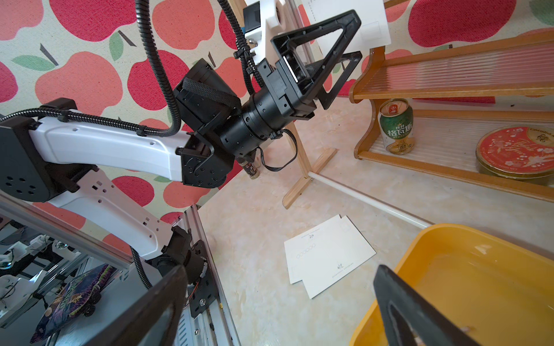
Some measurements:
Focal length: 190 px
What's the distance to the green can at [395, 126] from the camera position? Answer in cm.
40.7 cm
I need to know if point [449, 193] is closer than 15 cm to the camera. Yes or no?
no
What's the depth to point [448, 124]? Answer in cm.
45.7 cm
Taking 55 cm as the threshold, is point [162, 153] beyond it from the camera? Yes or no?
no
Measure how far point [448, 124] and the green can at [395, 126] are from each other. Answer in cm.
16.4 cm
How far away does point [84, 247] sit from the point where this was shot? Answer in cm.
62.1 cm
